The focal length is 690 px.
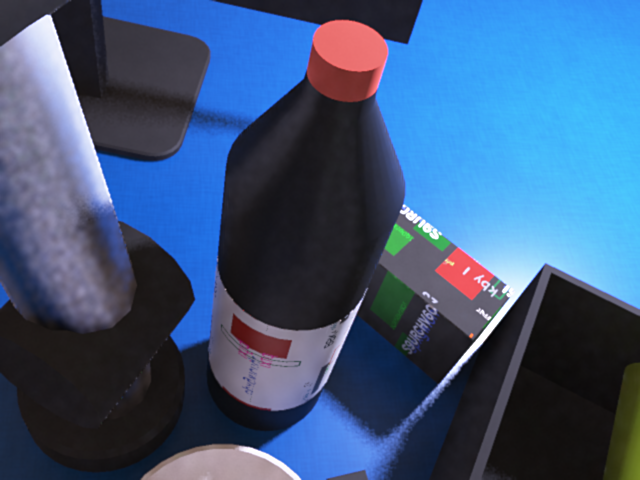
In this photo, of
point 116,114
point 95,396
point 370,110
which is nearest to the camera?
point 370,110

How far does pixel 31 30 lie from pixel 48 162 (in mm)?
54

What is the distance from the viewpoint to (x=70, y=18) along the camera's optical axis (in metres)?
0.570

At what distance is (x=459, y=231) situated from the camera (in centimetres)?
63.4

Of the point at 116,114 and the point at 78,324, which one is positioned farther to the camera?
the point at 116,114

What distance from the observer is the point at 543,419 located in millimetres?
536

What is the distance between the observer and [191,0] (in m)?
0.758

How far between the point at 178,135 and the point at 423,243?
0.830ft

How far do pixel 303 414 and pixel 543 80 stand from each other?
0.496 meters

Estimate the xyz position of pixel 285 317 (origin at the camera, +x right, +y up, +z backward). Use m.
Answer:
(-0.018, -0.040, -0.360)

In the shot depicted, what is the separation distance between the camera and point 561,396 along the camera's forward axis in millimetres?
550

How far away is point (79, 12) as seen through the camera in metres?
0.564

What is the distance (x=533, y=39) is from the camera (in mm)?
825

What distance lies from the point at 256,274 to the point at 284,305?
24mm

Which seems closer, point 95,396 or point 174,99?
point 95,396

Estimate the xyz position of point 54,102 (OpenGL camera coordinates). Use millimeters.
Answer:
(-102, 53, -265)

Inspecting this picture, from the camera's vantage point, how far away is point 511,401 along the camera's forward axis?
21.26 inches
